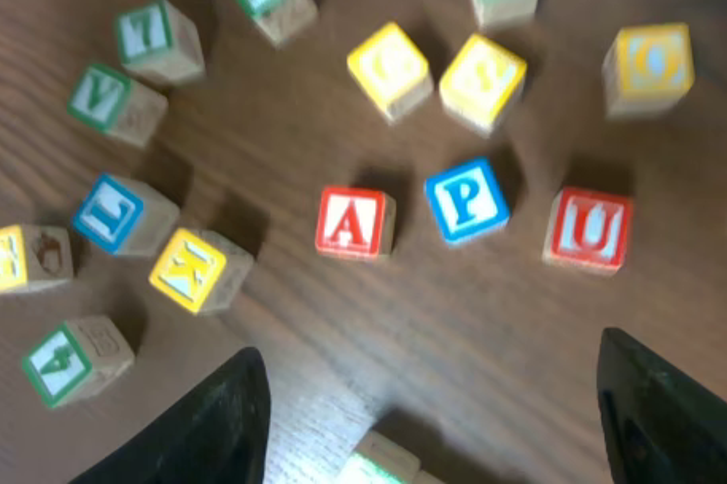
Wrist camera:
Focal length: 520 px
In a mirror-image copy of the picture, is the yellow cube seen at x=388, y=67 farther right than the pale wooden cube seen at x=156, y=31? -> No.
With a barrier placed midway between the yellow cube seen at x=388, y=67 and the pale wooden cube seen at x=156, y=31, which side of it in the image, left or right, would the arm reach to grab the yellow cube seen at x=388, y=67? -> Right.
